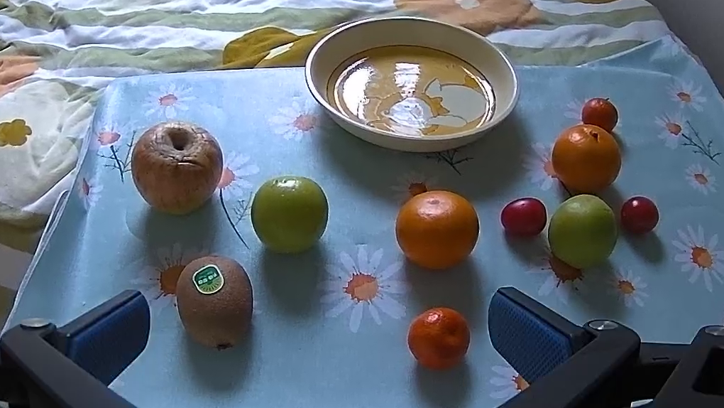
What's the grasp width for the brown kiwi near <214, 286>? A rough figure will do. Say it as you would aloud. Forty-eight millimetres.
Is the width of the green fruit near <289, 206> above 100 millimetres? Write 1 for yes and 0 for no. 0
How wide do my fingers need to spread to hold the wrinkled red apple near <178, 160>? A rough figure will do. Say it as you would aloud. Sixty-nine millimetres.
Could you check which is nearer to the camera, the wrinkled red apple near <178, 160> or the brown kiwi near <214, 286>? The brown kiwi.
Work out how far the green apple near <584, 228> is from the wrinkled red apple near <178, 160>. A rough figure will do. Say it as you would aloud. Two hundred ninety-five millimetres.
